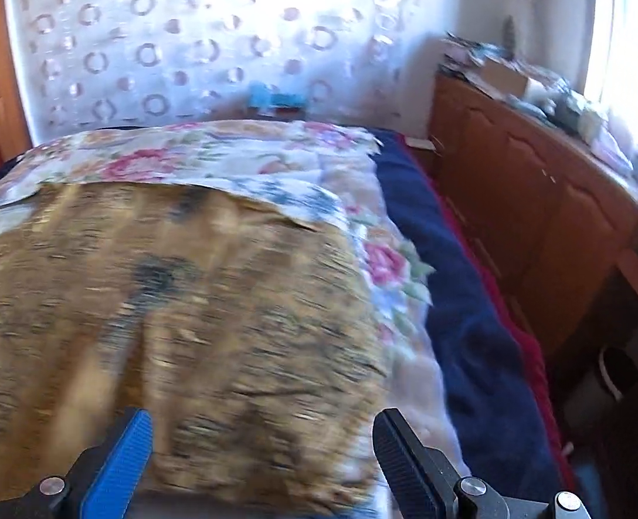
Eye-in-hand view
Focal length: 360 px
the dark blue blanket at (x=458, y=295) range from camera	664mm
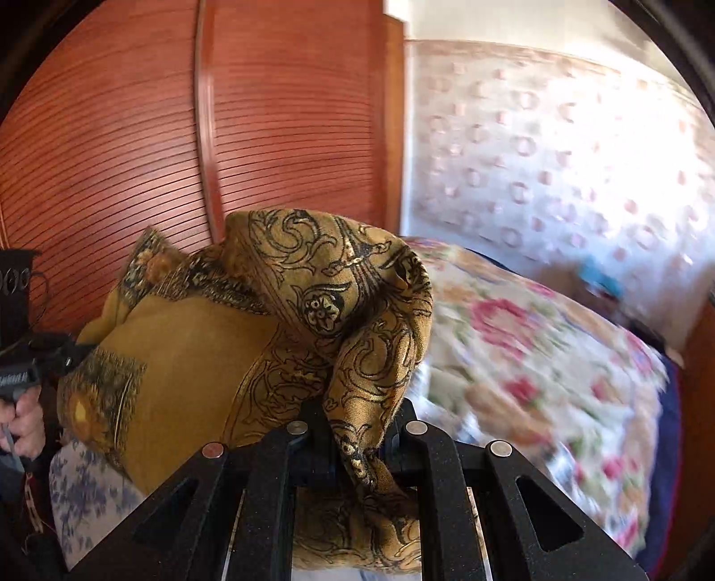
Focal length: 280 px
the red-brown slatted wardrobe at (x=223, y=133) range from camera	570mm
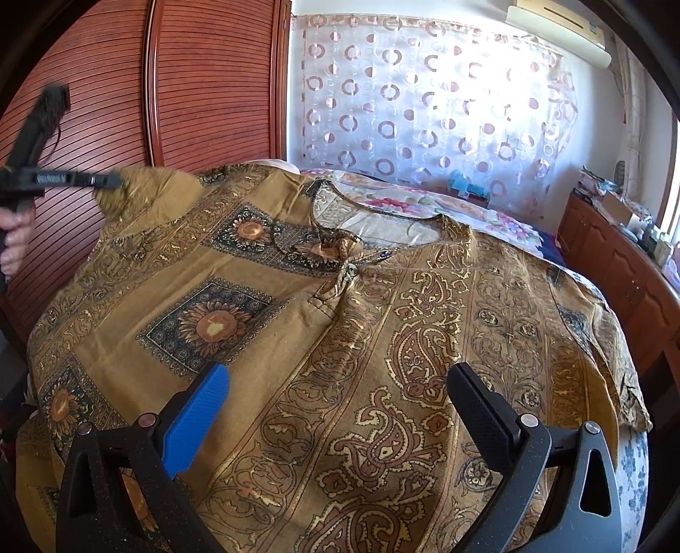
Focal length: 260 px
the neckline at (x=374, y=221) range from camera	357mm
